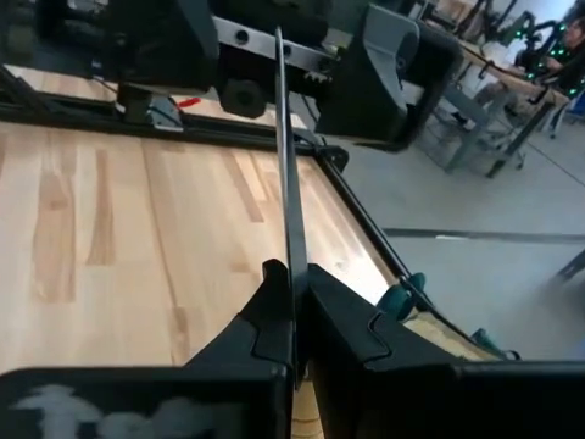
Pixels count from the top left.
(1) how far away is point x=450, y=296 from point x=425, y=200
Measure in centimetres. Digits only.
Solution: 92
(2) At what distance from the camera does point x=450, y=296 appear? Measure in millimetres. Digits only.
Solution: 2242
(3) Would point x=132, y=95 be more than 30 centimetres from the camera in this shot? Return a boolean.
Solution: True
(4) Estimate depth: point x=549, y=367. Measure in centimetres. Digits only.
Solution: 4
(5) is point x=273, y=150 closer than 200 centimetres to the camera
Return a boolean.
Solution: True
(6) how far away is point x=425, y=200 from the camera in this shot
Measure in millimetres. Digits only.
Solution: 2962
